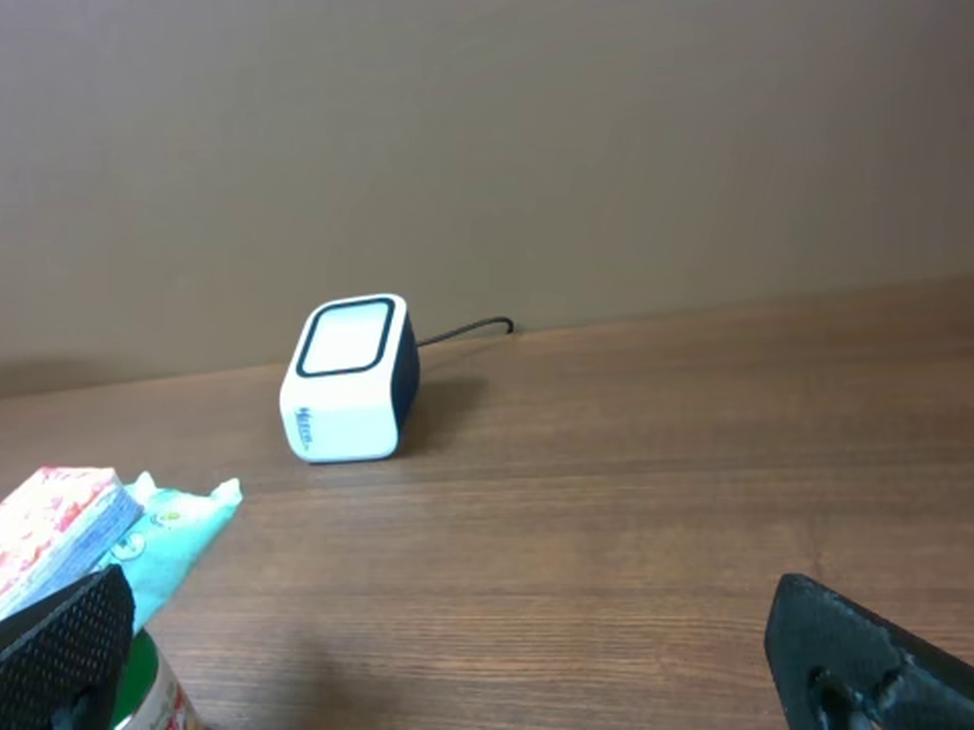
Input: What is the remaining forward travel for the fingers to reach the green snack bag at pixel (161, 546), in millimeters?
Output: 133 millimeters.
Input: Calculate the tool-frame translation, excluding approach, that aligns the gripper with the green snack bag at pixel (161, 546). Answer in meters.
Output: 0.115 meters to the left; 0.102 meters down.
